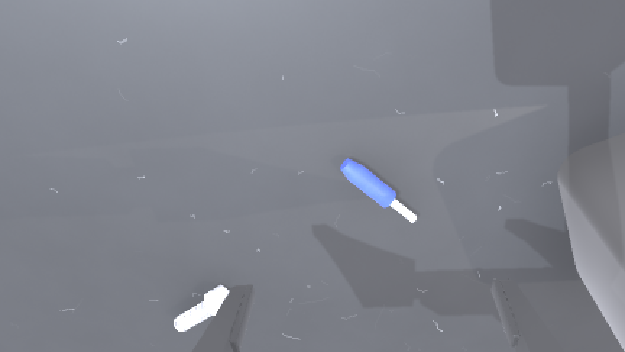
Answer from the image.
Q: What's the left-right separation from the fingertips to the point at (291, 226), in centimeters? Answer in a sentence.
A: Measured left/right from the fingertips, the point at (291, 226) sits 4.0 cm left.
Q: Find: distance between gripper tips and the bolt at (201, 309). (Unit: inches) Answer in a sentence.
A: The bolt at (201, 309) lies roughly 5.0 in from the fingertips.
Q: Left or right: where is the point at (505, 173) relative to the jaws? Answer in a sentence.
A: In the photo, the point at (505, 173) is found to the right of the gripper.
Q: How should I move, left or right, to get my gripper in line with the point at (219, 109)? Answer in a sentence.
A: In the photo, the point at (219, 109) is found to the left of the gripper.
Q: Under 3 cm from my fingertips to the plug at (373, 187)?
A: No.
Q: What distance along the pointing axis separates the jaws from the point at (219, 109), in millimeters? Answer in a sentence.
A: In the pointing direction, the distance still to close between the jaws and the point at (219, 109) is 58 mm.
